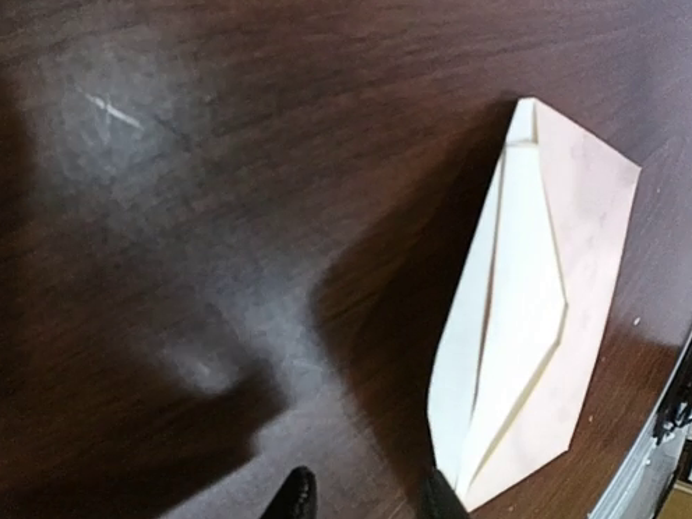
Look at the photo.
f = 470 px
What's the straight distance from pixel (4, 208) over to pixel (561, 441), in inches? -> 10.1 in
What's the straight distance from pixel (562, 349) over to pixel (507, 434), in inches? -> 1.9 in
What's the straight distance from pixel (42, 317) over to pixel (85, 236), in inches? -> 0.6 in
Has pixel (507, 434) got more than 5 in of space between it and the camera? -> yes
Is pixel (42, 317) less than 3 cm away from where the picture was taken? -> no
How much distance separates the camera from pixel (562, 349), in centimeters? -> 19.2 cm
